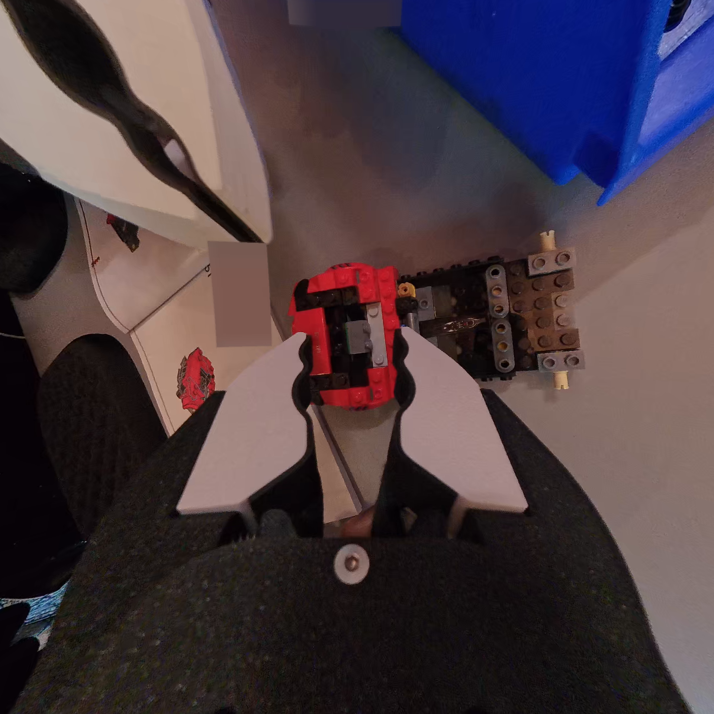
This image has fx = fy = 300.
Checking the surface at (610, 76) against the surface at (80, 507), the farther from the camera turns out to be the surface at (80, 507).
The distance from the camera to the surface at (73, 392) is 0.25 m.
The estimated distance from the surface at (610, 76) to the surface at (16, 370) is 0.44 m.
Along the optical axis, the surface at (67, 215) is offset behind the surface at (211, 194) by 0.18 m.
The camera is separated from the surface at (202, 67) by 0.07 m.
